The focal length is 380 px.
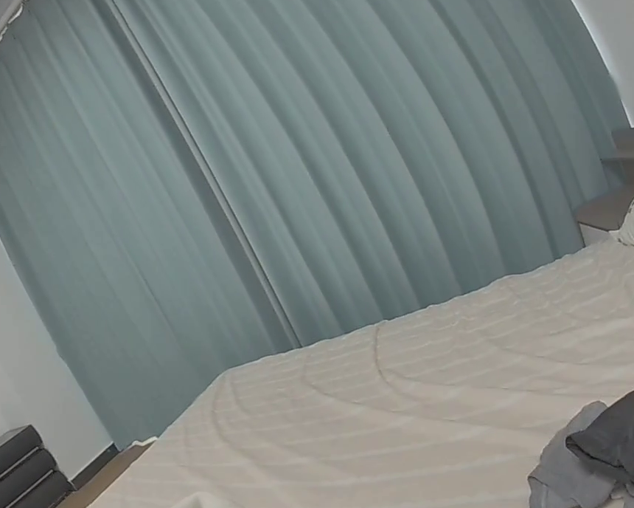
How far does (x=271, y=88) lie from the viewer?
160.9 cm

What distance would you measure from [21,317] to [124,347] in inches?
32.39

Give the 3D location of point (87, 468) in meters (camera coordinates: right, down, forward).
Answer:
(-1.464, 1.415, 1.937)

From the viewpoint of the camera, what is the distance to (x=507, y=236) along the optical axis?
60.99 inches

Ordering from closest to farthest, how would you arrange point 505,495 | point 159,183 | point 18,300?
point 505,495 → point 159,183 → point 18,300

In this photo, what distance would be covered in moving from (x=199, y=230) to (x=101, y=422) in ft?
5.382

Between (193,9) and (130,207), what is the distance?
1.030 m

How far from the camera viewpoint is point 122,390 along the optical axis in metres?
2.089

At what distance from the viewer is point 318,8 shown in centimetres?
150.7

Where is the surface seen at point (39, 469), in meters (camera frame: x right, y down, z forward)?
(-1.638, 1.301, 1.651)

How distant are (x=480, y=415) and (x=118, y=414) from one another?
91.01 inches

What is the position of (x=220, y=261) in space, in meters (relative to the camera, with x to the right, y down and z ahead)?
(-0.454, 0.029, 1.791)

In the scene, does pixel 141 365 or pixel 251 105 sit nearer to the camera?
pixel 251 105

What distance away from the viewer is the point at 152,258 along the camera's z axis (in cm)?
186.8

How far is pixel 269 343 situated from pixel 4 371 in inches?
66.75

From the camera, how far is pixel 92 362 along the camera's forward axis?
82.81 inches

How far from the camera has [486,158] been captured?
1.514 metres

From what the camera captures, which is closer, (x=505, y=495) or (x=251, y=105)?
(x=505, y=495)

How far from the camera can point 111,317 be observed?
1999 millimetres

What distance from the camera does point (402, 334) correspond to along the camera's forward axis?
1.243m

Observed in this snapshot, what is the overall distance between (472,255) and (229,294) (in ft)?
3.614

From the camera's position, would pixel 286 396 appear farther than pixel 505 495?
Yes

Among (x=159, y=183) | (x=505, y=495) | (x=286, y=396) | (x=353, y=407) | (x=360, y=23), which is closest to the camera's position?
(x=505, y=495)
